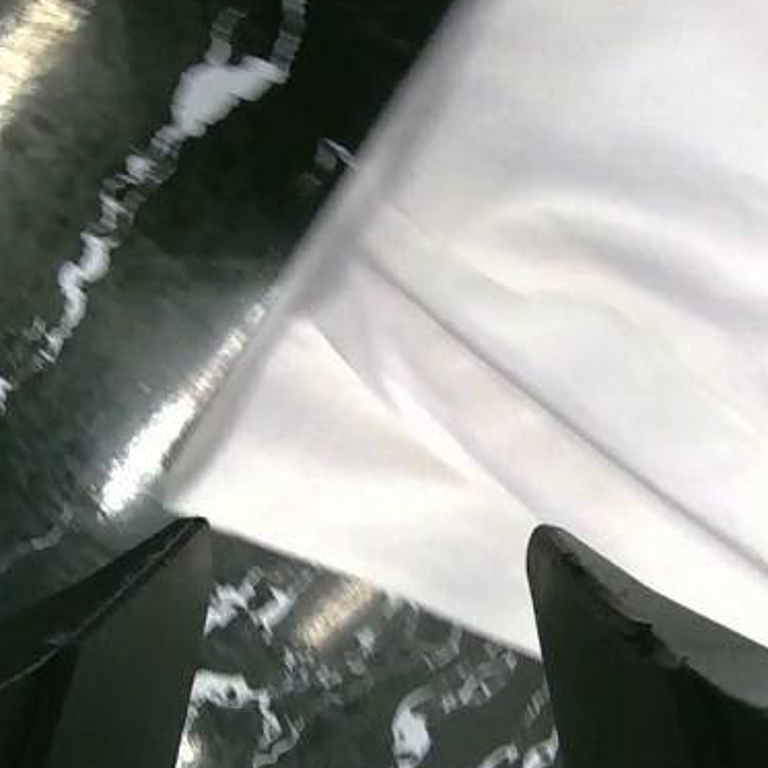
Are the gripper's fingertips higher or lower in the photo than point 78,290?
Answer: lower
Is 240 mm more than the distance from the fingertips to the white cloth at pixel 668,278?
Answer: yes
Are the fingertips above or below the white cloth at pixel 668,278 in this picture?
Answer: below
